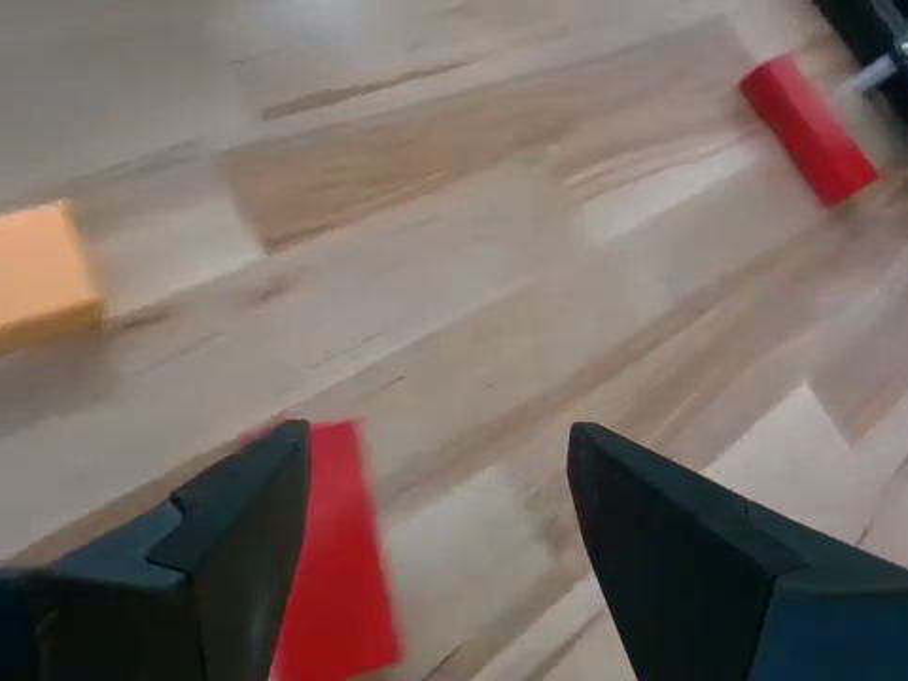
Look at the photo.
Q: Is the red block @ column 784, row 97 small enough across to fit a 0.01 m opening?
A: no
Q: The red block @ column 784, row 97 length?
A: Estimated 0.074 m.
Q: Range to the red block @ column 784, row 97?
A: That's 0.286 m.
